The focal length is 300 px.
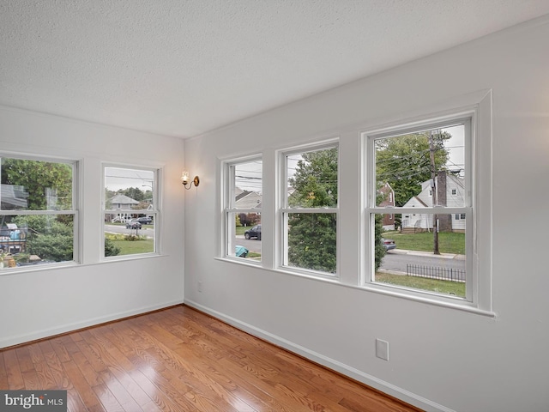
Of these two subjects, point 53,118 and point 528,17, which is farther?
point 53,118

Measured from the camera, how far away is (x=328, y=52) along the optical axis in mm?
2109

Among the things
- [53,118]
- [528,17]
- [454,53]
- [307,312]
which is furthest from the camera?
[53,118]

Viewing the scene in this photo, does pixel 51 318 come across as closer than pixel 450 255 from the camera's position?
No

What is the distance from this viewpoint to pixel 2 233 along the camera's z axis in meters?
3.20

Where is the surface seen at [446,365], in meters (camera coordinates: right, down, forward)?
(1.19, 1.10, 2.06)

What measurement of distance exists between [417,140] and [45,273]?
160 inches

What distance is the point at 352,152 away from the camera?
2.58 metres

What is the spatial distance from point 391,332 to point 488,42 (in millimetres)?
2127

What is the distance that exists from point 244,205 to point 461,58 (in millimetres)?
2669

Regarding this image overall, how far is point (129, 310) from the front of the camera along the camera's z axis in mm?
4012

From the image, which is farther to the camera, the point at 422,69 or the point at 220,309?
the point at 220,309

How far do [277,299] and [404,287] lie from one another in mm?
1345

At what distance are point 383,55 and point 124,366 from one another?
3398mm

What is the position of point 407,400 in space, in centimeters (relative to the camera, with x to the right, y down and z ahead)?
(99, 144, 222)

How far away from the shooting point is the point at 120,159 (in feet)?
12.9

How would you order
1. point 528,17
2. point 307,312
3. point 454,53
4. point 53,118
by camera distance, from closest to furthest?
point 528,17 < point 454,53 < point 307,312 < point 53,118

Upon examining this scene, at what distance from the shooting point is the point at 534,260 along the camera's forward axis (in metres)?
1.76

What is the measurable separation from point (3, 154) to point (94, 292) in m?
1.83

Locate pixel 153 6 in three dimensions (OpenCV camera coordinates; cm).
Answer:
(-66, -109, 164)

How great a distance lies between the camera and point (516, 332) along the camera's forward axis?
1807 mm

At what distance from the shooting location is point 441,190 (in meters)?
2.20

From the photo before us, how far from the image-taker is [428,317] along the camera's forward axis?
215cm
